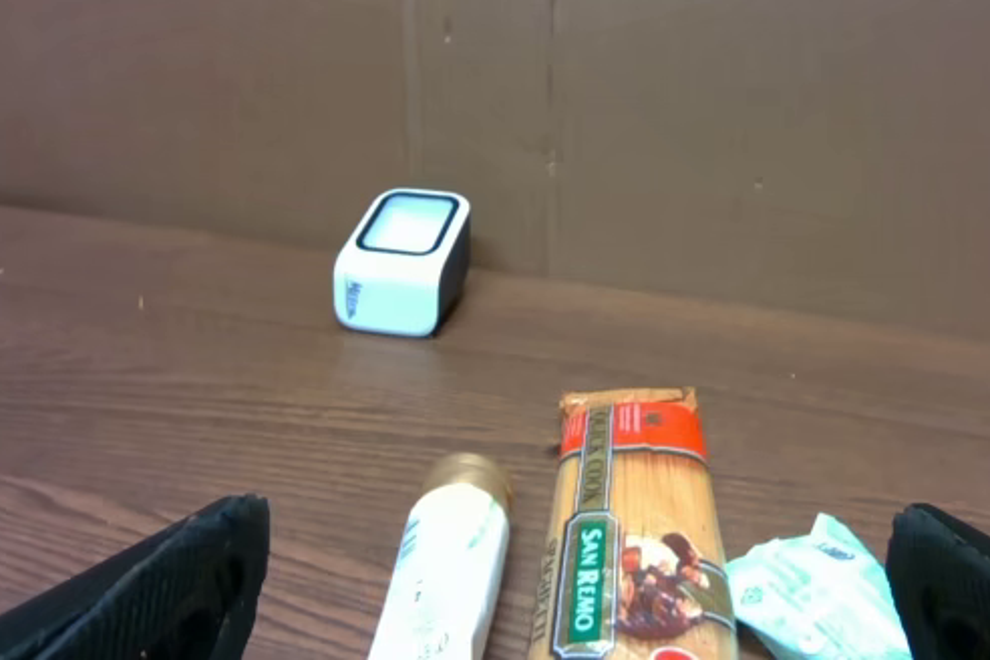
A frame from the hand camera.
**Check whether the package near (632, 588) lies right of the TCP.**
Yep

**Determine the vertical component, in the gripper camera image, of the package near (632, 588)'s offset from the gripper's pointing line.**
148 millimetres down

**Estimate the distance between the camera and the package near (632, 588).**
~265 millimetres

